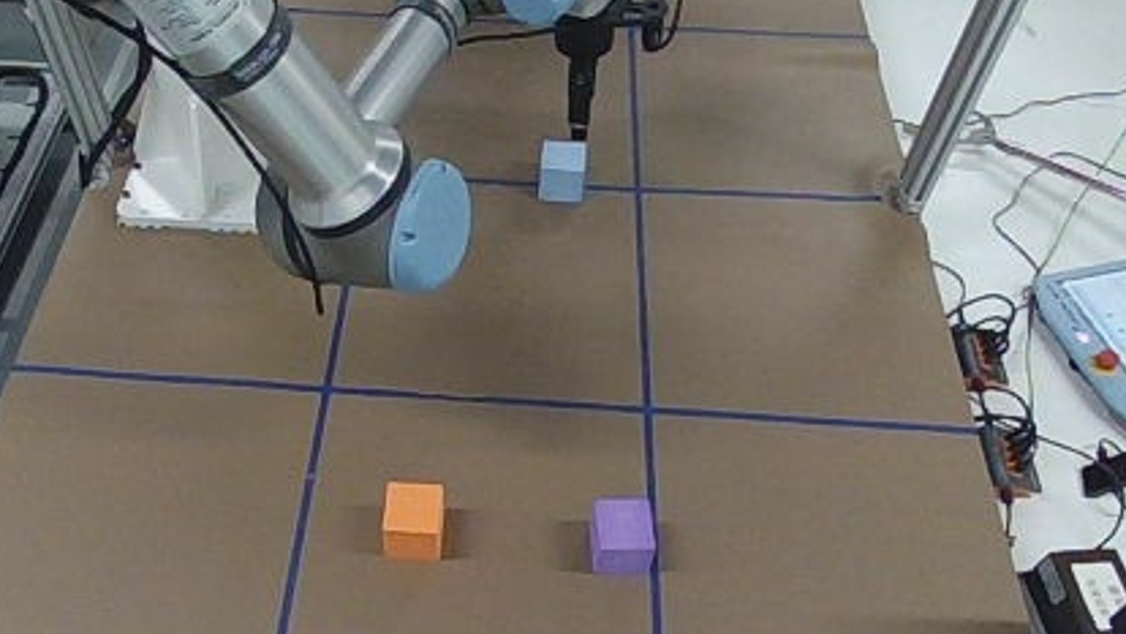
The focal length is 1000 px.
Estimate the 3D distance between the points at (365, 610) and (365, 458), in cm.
19.6
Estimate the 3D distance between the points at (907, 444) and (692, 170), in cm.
52.5
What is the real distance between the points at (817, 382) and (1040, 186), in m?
0.68
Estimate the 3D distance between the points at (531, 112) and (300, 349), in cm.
56.8
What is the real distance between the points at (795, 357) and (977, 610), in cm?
37.3
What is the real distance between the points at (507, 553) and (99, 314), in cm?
63.0
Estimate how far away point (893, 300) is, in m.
1.33
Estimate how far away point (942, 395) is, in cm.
124.4
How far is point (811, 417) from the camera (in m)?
1.23
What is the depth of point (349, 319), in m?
1.31
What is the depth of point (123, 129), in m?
1.43
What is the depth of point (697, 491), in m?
1.16
